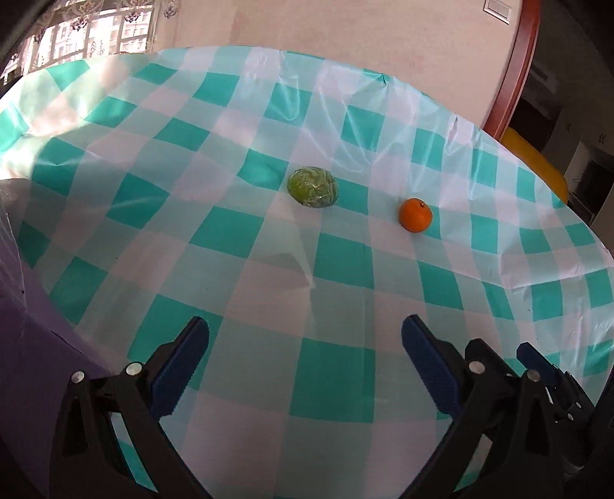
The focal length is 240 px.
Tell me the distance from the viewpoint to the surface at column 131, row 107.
7.7 inches.
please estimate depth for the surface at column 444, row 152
11.7 inches.
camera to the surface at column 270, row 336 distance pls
6.1 inches.
